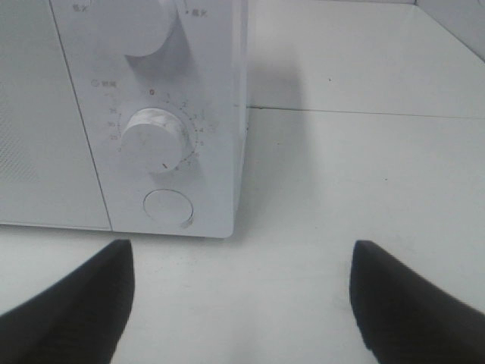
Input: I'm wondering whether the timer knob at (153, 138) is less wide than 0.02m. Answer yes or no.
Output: no
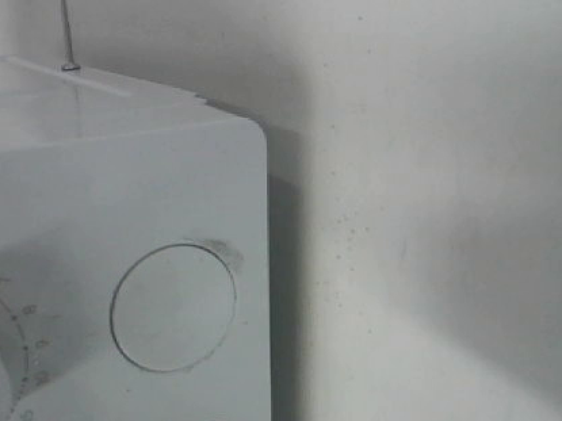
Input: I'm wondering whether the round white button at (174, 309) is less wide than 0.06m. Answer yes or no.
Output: yes
